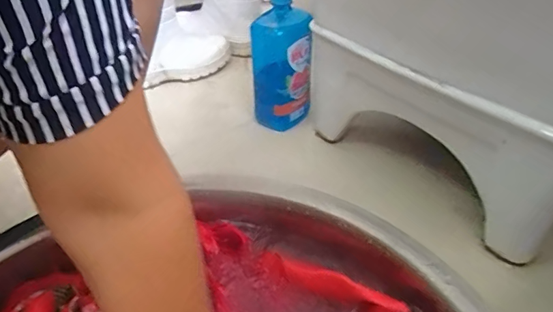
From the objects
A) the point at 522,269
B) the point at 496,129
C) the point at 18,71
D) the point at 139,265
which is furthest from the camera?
the point at 522,269

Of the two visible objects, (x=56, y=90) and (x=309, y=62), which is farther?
(x=309, y=62)

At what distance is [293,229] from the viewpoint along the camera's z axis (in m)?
0.50

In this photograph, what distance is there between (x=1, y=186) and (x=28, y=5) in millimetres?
759

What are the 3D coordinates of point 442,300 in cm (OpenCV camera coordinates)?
(14.5, 12.6, 40.7)

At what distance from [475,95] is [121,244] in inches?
17.22

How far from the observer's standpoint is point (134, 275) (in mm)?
279

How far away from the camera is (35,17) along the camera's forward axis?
19.2 centimetres

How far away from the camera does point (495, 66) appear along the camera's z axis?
531 mm

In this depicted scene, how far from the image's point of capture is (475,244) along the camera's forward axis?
0.65m

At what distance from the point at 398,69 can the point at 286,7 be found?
9.21 inches

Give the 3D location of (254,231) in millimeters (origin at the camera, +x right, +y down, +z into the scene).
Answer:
(-26, 86, 516)

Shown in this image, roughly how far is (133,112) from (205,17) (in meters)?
0.86

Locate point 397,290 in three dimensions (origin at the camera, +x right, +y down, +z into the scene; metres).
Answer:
(0.114, 0.127, 0.437)

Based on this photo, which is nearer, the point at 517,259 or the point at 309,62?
the point at 517,259

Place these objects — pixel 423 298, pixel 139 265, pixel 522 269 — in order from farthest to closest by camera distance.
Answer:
pixel 522 269, pixel 423 298, pixel 139 265

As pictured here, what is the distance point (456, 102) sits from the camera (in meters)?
0.55

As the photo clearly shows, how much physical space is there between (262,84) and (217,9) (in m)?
0.36

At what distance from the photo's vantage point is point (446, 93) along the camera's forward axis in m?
0.56

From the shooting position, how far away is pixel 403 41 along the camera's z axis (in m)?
0.59

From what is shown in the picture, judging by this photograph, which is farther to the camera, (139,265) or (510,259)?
(510,259)

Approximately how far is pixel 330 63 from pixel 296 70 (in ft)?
0.26

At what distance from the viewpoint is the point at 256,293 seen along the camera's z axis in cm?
45.5
